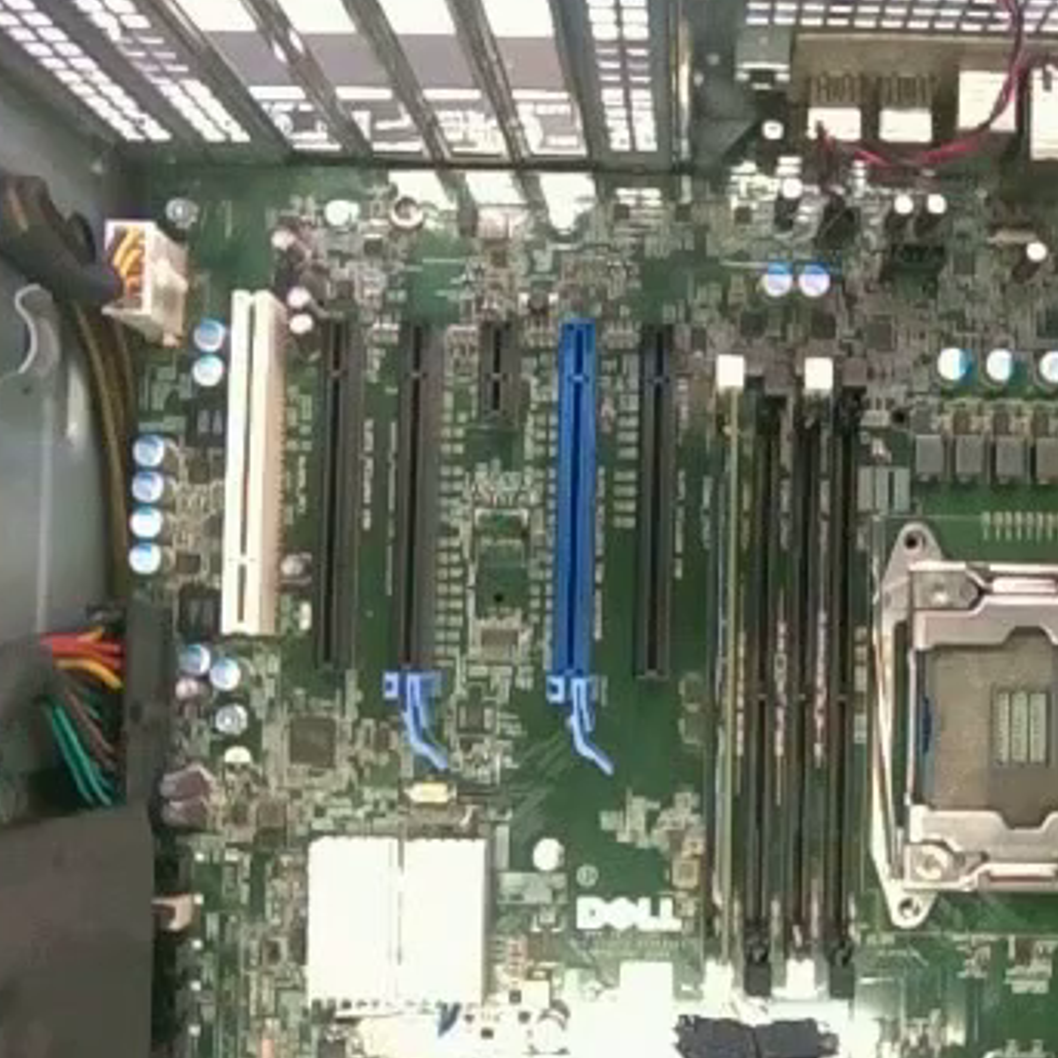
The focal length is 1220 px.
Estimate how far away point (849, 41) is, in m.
0.290
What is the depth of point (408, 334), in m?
0.318
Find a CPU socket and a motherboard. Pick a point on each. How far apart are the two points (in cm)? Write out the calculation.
CPU socket: at (1025, 778), depth ≈ 31.6 cm
Motherboard: at (760, 593), depth ≈ 31.9 cm
Offset across the image ≈ 8.4 cm
Depth offset = 31.9 - 31.6 = 0.3 cm
Distance = √(offset across the image² + depth offset²) = √(8.4² + 0.3²) = 8.4 cm
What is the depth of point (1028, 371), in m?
0.321
